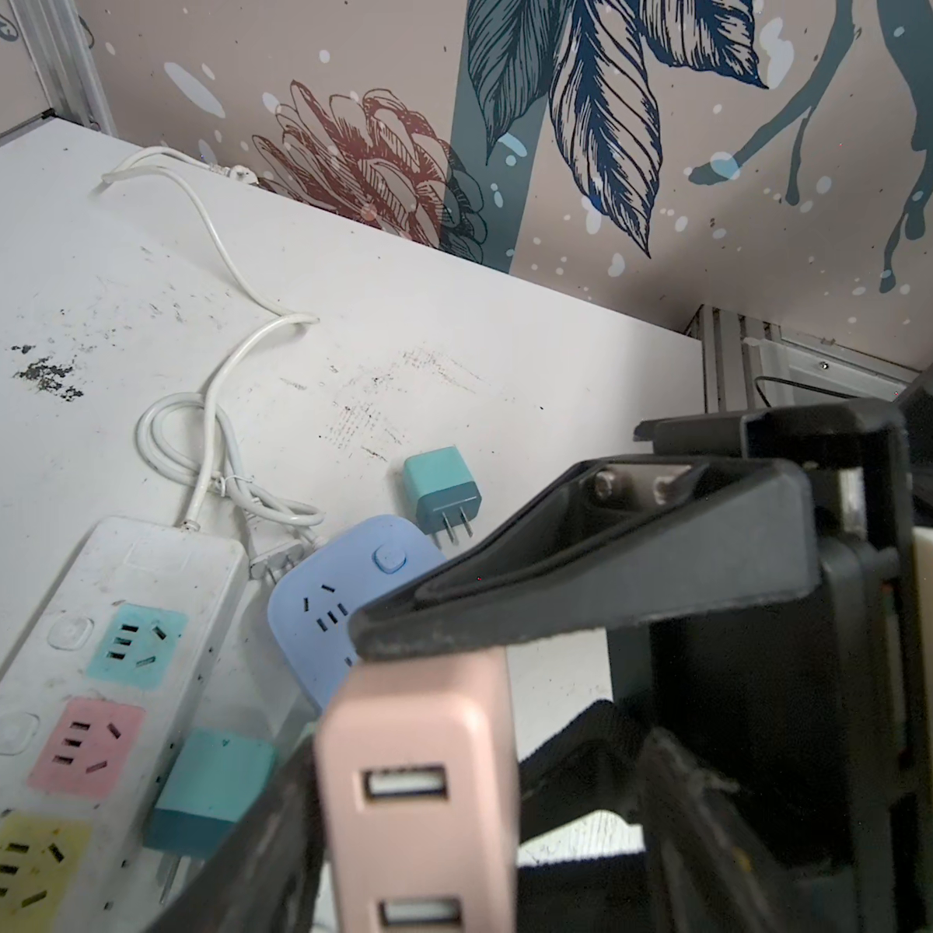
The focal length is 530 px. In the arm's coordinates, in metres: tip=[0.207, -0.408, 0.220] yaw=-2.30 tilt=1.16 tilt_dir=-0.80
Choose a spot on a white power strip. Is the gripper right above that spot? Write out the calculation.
White power strip: at (104, 710)
Where the gripper would land: (479, 758)
Offset right in the picture ≈ -0.140 m
Offset up in the picture ≈ 0.049 m
Picture right, in the arm's axes = (cos(yaw), sin(yaw)) = (cos(-2.30), sin(-2.30)) = (-0.666, -0.746)
Picture up, in the arm's axes = (-sin(yaw), cos(yaw)) = (0.746, -0.666)
Move = offset right × picture right + offset up × picture up = -0.140 × (-0.666, -0.746) + 0.049 × (0.746, -0.666) = (0.130, 0.072) m
Target = tip + move = (0.207, -0.408) + (0.130, 0.072) = (0.337, -0.336) m
Length of the move = √(0.130² + 0.072²) = 0.149 m
Lined up (within 0.02 m)? 0.149 ≥ 0.02, so no
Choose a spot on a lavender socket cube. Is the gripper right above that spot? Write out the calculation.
Lavender socket cube: at (338, 598)
Where the gripper would land: (479, 758)
Offset right in the picture ≈ -0.047 m
Offset up in the picture ≈ 0.107 m
Picture right, in the arm's axes = (cos(yaw), sin(yaw)) = (cos(-2.30), sin(-2.30)) = (-0.666, -0.746)
Picture up, in the arm's axes = (-sin(yaw), cos(yaw)) = (0.746, -0.666)
Move = offset right × picture right + offset up × picture up = -0.047 × (-0.666, -0.746) + 0.107 × (0.746, -0.666) = (0.111, -0.036) m
Target = tip + move = (0.207, -0.408) + (0.111, -0.036) = (0.318, -0.444) m
Length of the move = √(0.111² + (-0.036)²) = 0.117 m
Lined up (within 0.02 m)? 0.117 ≥ 0.02, so no
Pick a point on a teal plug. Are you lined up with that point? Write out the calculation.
Teal plug: at (441, 485)
Where the gripper would land: (479, 758)
Offset right in the picture ≈ 0.006 m (measured parallel to the ground, though from here the point appears left of the landing spot)
Offset up in the picture ≈ 0.187 m
Picture right, in the arm's axes = (cos(yaw), sin(yaw)) = (cos(-2.30), sin(-2.30)) = (-0.666, -0.746)
Picture up, in the arm's axes = (-sin(yaw), cos(yaw)) = (0.746, -0.666)
Move = offset right × picture right + offset up × picture up = 0.006 × (-0.666, -0.746) + 0.187 × (0.746, -0.666) = (0.136, -0.129) m
Target = tip + move = (0.207, -0.408) + (0.136, -0.129) = (0.343, -0.537) m
Length of the move = √(0.136² + (-0.129)²) = 0.187 m
Lined up (within 0.02 m)? 0.187 ≥ 0.02, so no
